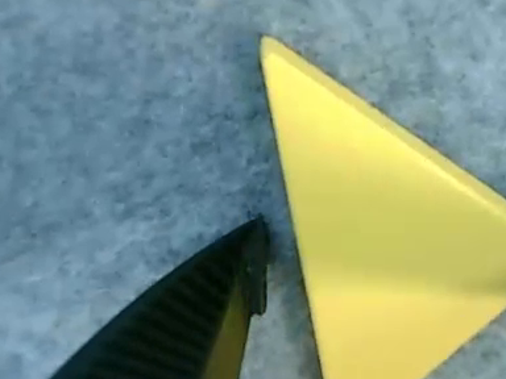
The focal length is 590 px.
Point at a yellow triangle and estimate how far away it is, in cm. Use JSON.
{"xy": [414, 253], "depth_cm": 11.0}
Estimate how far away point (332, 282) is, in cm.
11.3
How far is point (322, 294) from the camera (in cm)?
11.4
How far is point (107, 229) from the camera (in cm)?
11.3
